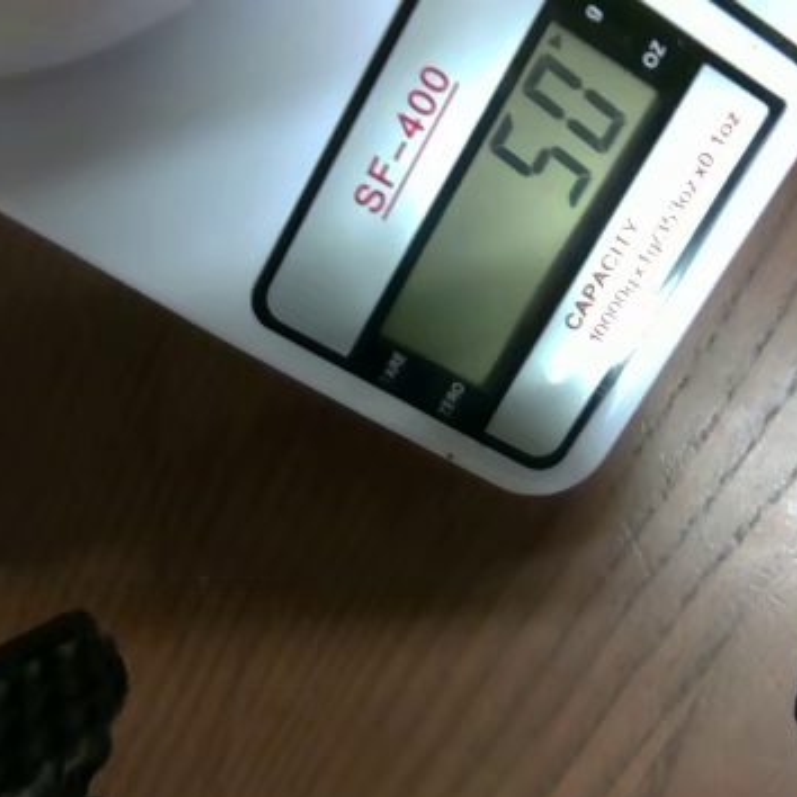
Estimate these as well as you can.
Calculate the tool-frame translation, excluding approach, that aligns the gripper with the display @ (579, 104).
Right by 1.8 cm and up by 6.5 cm
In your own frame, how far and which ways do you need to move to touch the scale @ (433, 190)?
Left by 0.4 cm, up by 5.3 cm and forward by 4.4 cm
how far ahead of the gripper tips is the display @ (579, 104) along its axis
About 4.8 cm
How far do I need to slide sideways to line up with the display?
Right by 1.8 cm
